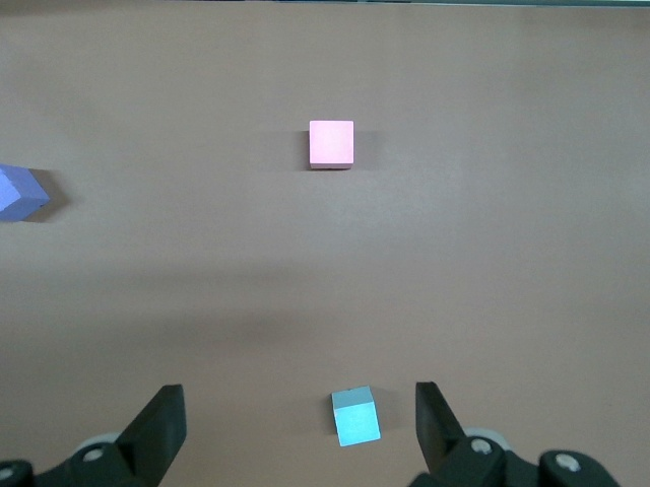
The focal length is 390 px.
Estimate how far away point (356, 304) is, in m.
0.625
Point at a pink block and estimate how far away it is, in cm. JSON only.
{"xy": [330, 136], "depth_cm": 55.4}
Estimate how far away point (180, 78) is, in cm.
59.9
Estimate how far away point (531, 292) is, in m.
0.631
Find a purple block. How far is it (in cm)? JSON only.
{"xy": [23, 195], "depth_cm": 54.8}
